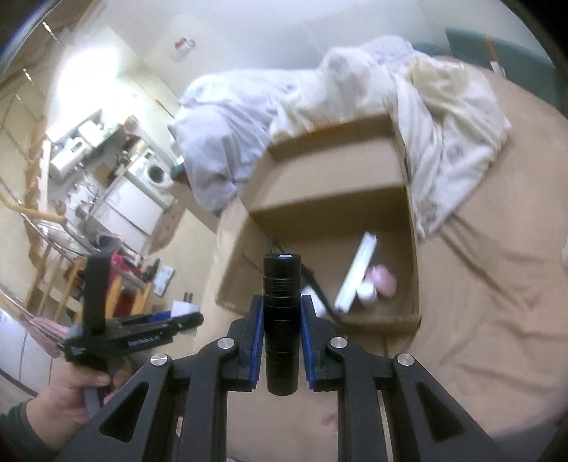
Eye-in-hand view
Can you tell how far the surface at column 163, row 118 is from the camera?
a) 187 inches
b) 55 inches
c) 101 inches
c) 101 inches
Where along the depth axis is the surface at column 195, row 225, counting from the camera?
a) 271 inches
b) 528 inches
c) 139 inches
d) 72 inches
d) 72 inches
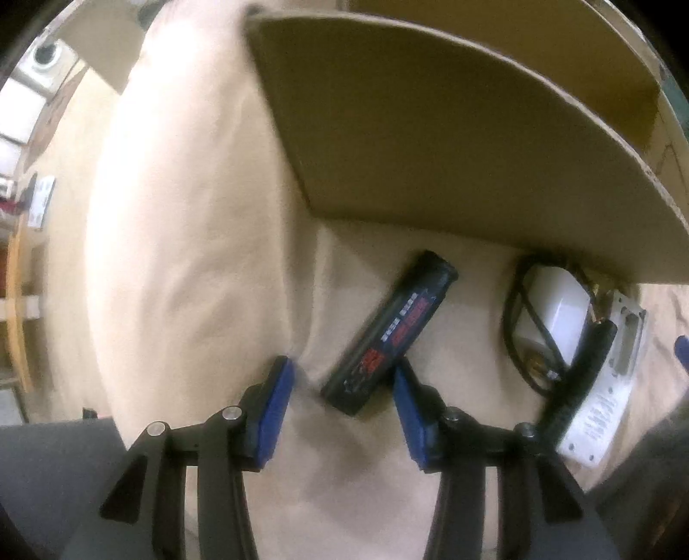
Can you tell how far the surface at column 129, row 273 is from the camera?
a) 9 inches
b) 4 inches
b) 4 inches
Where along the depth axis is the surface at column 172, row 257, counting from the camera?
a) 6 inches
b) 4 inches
b) 4 inches
